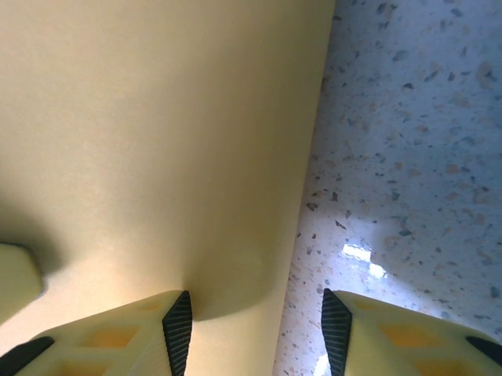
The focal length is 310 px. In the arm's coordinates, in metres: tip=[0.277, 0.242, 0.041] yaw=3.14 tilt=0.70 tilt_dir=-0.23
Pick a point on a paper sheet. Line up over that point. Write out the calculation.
Paper sheet: pixel (158, 117)
Spot straight below the gripper: (313, 259)
Gap right in the picture ≈ -0.028 m
Gap up in the picture ≈ 0.055 m
Picture right, in the arm's axes = (cos(yaw), sin(yaw)) = (cos(3.14), sin(3.14)) = (-1.000, 0.002)
Picture up, in the arm's axes = (-sin(yaw), cos(yaw)) = (-0.002, -1.000)
Move = gap right · picture right + gap up · picture up = -0.028 · (-1.000, 0.002) + 0.055 · (-0.002, -1.000) = (0.028, -0.055) m
Target = tip + move = (0.277, 0.242) + (0.028, -0.055) = (0.305, 0.187) m
Length of the move = √(0.028² + (-0.055)²) = 0.062 m
Already lined up (within 0.02 m)? 0.062 ≥ 0.02, so no
